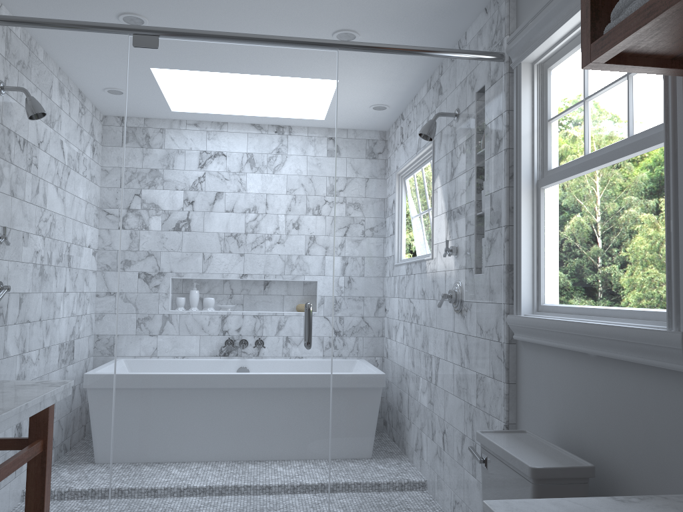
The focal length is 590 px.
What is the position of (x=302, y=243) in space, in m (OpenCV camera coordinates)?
(-0.45, -0.14, 6.81)

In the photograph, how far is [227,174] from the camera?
23.1 ft

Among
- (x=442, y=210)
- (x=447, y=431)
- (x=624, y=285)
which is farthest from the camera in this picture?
(x=624, y=285)

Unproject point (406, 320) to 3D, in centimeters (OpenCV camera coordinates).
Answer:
(67, 67, 613)

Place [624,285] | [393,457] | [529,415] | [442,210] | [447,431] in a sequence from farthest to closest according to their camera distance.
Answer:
[624,285] → [442,210] → [393,457] → [447,431] → [529,415]

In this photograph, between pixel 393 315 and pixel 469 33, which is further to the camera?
pixel 393 315

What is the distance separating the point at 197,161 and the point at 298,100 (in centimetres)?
150

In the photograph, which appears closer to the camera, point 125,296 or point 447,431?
point 447,431

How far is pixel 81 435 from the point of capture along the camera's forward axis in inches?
223

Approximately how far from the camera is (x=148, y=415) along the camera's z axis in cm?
515

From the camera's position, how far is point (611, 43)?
1185 millimetres

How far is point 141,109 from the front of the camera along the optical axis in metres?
7.11

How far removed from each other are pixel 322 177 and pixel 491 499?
5.64 meters

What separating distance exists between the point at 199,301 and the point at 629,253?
31.5 ft

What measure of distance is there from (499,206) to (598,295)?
7.92 metres

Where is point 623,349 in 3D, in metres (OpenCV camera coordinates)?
(0.79, 0.26, 1.66)

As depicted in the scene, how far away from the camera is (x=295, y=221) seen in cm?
692

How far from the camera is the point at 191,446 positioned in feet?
16.7

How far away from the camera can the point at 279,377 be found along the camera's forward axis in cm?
537

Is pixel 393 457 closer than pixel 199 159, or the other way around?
pixel 393 457

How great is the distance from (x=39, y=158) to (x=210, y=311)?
228 cm

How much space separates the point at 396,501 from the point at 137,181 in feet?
14.8

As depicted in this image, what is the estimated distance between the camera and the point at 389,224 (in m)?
7.10
